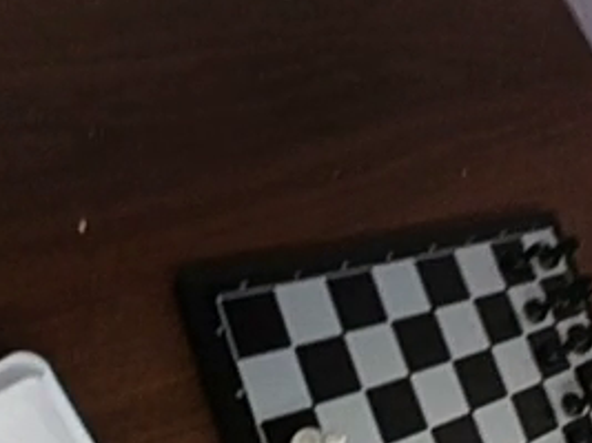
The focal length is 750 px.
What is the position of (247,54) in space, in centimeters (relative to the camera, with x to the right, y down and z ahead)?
(-3.1, -10.3, 45.7)

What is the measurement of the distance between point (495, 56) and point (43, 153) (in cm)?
36.9

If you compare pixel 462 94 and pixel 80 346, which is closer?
pixel 80 346

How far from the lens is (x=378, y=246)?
425mm

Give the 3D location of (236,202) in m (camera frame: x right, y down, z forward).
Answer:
(-0.033, -0.010, 0.412)

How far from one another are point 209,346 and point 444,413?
0.452ft

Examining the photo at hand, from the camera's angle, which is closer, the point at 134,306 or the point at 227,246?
the point at 134,306

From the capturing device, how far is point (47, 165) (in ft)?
1.204

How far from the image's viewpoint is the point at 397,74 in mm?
511

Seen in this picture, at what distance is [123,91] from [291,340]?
0.536 ft

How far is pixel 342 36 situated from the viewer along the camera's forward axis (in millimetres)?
502

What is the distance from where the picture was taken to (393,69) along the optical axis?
51.3 centimetres

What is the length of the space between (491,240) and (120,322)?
0.243 meters

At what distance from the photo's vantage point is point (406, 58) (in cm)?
52.3

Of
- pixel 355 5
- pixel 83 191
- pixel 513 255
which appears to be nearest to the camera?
pixel 83 191

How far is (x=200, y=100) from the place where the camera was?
16.79 inches

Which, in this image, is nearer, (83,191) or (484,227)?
(83,191)

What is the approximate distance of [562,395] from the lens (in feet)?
1.453

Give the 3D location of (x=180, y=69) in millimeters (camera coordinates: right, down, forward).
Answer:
(-68, -87, 428)

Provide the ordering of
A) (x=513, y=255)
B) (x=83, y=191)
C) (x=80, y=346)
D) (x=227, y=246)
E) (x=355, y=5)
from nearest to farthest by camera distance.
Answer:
(x=80, y=346) < (x=83, y=191) < (x=227, y=246) < (x=513, y=255) < (x=355, y=5)

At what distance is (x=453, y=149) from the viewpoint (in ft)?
1.673

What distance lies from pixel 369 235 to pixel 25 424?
0.218 m

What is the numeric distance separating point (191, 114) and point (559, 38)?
383 millimetres
